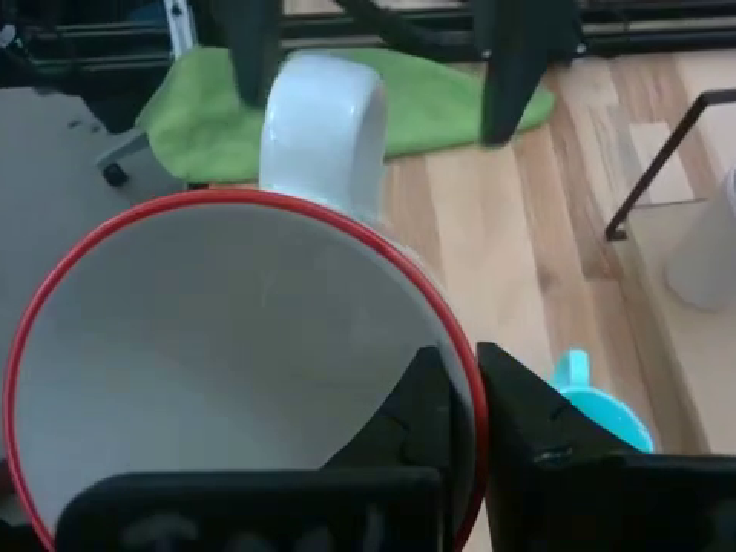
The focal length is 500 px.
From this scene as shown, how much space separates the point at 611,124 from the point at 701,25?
19.6 cm

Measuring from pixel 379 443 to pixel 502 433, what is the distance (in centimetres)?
1.9

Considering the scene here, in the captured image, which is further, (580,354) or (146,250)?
(580,354)

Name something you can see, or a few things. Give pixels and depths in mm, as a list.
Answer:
- handle (321, 123): 91 mm

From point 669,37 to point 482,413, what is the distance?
656 millimetres

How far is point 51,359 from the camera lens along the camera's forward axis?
105 millimetres

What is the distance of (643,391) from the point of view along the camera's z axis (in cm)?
40.4

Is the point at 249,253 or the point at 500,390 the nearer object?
the point at 500,390

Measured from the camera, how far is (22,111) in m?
1.734

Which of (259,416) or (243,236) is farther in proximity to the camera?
(259,416)

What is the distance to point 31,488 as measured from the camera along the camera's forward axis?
10.3cm

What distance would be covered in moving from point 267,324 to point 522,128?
48.3cm

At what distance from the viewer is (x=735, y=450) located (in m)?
0.339

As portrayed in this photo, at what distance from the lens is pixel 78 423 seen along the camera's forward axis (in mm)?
109

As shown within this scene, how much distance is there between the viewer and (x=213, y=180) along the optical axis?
20.47 inches

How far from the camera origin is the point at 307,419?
0.401ft

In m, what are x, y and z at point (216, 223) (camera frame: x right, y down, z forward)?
(-0.029, -0.010, 0.100)

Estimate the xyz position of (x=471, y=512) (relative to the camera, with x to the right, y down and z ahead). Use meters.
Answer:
(0.018, 0.042, 0.086)
